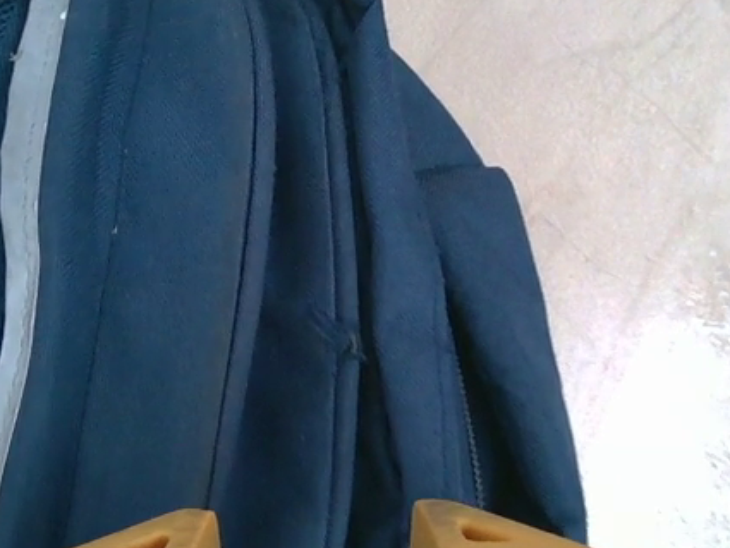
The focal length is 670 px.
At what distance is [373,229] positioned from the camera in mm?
151

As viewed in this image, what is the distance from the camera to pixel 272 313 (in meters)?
0.148

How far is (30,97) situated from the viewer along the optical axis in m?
0.136

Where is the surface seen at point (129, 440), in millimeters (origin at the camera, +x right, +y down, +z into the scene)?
(-47, 33, 129)

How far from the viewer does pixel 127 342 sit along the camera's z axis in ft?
0.437

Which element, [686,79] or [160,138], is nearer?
[160,138]

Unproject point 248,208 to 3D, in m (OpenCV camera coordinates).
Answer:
(-0.024, -0.013, 0.136)

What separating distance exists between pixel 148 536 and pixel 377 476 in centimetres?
7.3

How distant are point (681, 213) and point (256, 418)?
0.545 ft

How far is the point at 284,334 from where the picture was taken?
14.6cm

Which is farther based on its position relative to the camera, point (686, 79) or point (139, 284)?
point (686, 79)

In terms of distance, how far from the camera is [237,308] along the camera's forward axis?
0.440 ft

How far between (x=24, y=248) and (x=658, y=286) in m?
0.192

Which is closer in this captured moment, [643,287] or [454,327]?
[454,327]

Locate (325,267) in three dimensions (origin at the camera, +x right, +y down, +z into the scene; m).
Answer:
(-0.009, -0.001, 0.146)

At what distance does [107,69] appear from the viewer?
0.470 ft

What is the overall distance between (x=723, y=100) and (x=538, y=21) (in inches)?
2.78

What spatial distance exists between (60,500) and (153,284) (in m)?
0.047

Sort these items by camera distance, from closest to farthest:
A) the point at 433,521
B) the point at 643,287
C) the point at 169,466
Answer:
1. the point at 433,521
2. the point at 169,466
3. the point at 643,287

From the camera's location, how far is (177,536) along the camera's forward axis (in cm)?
7.8

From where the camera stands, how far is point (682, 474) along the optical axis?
213mm

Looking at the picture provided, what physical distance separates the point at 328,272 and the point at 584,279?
0.367ft

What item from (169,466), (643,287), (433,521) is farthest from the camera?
(643,287)
